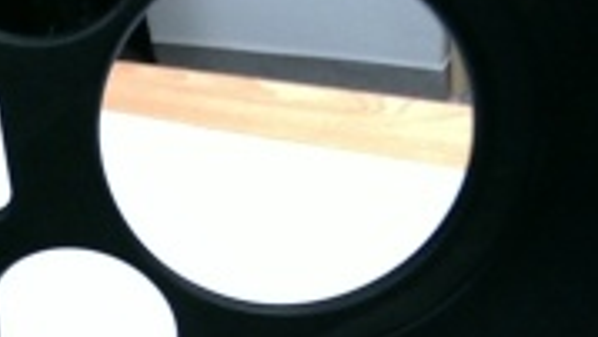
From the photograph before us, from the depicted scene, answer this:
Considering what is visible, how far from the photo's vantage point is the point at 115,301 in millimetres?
353

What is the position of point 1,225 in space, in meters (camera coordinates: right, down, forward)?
(-0.027, 0.005, 0.063)

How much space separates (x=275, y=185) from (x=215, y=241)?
55 mm

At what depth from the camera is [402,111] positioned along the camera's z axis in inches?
19.51

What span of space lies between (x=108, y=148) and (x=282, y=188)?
133 mm

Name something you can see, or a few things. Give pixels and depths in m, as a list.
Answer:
- case (582, 91): 0.061 m

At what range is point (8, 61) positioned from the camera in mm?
58

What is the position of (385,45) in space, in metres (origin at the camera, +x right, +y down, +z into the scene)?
(0.179, -0.259, 1.610)

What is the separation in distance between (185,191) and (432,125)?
0.17 meters

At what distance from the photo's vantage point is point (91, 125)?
61 mm

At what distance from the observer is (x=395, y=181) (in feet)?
1.32

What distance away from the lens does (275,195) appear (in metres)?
0.41

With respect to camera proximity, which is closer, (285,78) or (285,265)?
(285,265)

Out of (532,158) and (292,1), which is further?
(292,1)

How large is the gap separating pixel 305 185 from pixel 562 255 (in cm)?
34.6

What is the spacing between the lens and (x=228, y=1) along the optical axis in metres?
1.71

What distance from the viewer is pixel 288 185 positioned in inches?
16.31

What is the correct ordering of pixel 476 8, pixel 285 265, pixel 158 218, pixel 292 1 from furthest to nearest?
pixel 292 1, pixel 158 218, pixel 285 265, pixel 476 8
